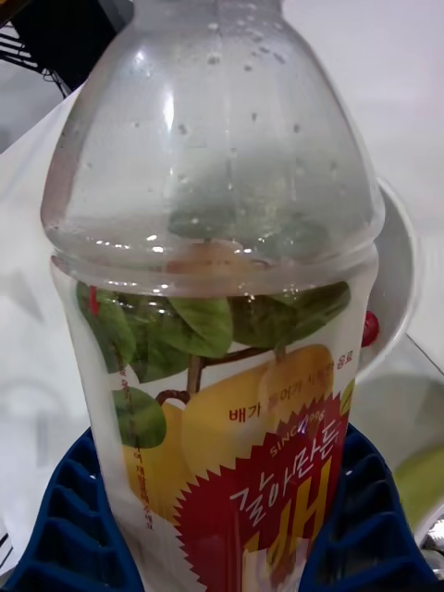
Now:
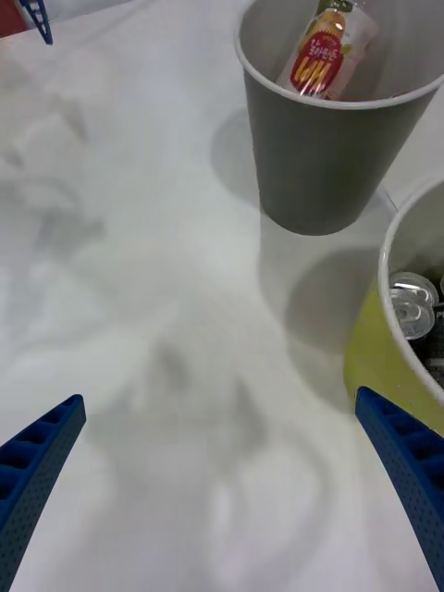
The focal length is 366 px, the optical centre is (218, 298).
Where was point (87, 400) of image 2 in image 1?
out of view
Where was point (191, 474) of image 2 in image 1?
out of view
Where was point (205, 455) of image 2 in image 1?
out of view
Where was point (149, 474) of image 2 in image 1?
out of view
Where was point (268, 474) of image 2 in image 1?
out of view
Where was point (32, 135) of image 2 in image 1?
out of view
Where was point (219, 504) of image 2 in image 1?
out of view
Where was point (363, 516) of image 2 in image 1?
out of view
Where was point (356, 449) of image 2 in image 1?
out of view
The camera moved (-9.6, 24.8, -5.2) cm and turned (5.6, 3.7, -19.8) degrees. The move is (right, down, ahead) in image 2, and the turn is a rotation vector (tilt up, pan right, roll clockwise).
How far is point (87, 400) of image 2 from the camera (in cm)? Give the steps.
In image 1: out of view, so can't triangulate
Depth by eye ≈ 43.3 cm
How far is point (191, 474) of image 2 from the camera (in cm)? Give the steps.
In image 1: out of view, so can't triangulate
Depth by eye ≈ 39.7 cm
